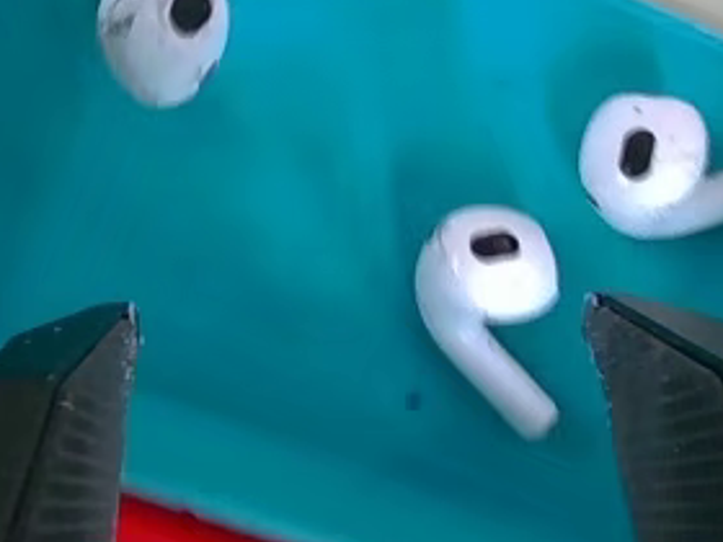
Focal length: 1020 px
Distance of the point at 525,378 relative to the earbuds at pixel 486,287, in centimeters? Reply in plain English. 1.8 cm
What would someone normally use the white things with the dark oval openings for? They are normally worn in the ears to listen to music or calls.
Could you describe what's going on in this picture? Three white wireless earbuds are spread out on a teal surface, with two of them cut off by the edges of the picture. Dark gripper fingers reach in from the left and right sides. A patch of red shows at the bottom left, and a pale area is in the top right corner.
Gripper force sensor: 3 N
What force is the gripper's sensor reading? The gripper force sensor reads 3 N.
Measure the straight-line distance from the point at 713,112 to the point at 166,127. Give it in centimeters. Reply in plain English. My estimate is 9.1 cm.
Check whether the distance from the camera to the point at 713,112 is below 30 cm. Yes.
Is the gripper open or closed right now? The gripper is open.
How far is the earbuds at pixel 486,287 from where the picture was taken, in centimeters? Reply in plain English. I'd estimate 15.9 cm.
